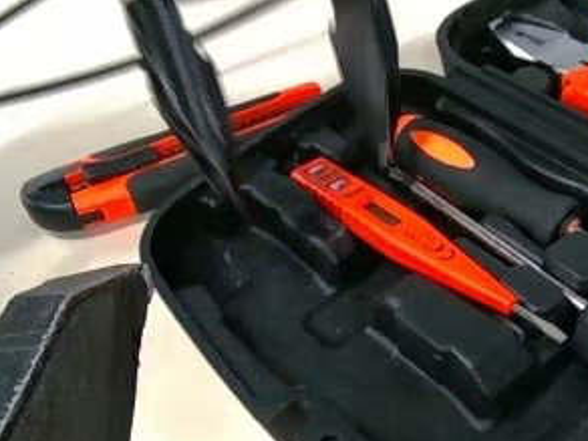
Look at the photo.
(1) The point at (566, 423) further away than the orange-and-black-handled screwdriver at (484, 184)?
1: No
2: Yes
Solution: 1
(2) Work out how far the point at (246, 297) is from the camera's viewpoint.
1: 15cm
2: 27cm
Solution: 2
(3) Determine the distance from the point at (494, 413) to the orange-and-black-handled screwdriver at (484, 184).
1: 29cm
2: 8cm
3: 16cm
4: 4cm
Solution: 2
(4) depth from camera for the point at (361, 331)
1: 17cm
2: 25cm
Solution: 2
